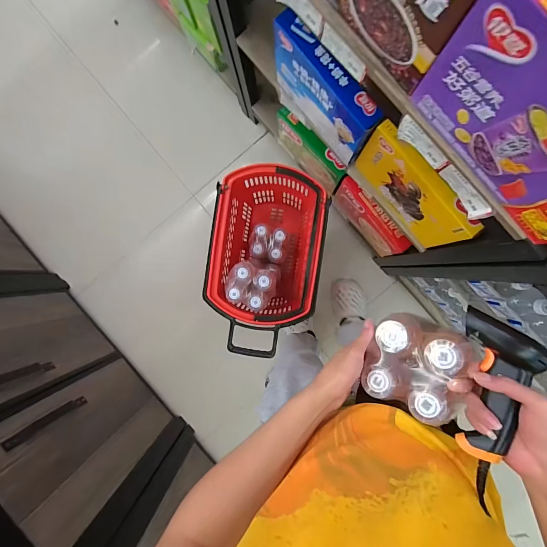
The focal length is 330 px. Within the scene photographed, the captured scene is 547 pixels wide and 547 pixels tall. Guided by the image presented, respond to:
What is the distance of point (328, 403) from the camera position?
408 millimetres

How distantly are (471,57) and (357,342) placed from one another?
35.0cm

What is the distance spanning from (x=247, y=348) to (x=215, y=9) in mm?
944

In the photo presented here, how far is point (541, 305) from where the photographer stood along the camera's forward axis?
0.627 metres

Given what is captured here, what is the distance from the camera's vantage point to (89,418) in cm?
102.5

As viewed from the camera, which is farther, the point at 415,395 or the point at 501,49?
the point at 415,395

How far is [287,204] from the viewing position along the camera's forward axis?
1318 millimetres

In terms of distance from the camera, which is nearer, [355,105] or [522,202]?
[522,202]

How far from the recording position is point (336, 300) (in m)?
1.335

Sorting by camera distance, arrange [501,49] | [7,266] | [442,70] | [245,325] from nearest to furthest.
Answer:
1. [501,49]
2. [442,70]
3. [245,325]
4. [7,266]

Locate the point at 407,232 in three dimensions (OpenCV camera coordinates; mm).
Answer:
(342, -103, 829)

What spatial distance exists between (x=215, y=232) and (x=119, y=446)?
73.3 centimetres

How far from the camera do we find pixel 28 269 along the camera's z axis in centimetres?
138.0

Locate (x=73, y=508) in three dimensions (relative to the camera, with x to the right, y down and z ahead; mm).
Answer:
(-485, 569, 790)

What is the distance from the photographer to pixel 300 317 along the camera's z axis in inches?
39.62

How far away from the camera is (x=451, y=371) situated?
0.397 meters

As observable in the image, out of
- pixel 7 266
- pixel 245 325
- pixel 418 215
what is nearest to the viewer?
pixel 418 215

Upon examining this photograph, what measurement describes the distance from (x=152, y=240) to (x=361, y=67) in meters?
1.871

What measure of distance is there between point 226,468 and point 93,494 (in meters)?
0.733

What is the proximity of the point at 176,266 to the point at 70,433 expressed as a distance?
4.244ft

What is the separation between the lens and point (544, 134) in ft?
1.102

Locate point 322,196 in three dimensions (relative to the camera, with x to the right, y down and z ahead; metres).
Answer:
(0.151, -0.238, 1.000)

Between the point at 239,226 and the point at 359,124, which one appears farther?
the point at 239,226
